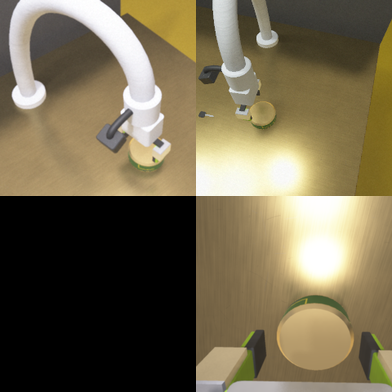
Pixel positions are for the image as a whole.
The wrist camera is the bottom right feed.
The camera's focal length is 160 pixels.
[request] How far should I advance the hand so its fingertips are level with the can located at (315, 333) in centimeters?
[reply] 3.7
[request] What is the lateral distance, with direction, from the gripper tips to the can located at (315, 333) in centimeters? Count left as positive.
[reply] -0.2
